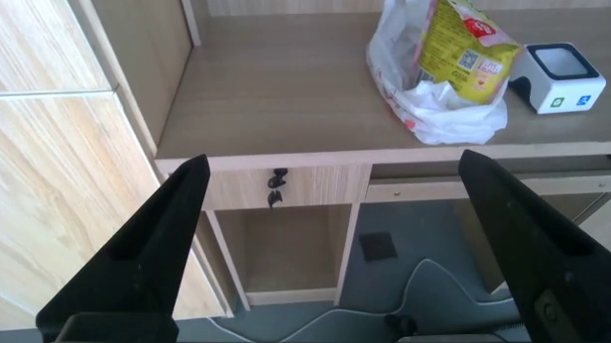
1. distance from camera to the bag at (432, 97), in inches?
~17.6 in
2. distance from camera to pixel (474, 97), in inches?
~18.8 in
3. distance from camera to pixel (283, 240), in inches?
~39.4 in
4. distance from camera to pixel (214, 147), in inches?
~18.7 in
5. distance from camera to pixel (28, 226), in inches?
~21.0 in
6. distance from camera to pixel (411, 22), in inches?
~23.4 in
